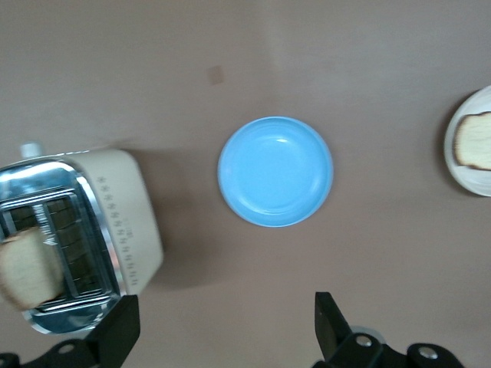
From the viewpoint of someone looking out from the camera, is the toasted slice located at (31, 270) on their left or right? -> Left.
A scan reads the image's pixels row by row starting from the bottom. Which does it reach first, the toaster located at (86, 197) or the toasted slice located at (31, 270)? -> The toasted slice.
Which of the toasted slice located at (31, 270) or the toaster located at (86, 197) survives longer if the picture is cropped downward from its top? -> The toasted slice.
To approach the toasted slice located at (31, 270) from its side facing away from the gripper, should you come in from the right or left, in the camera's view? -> Left.
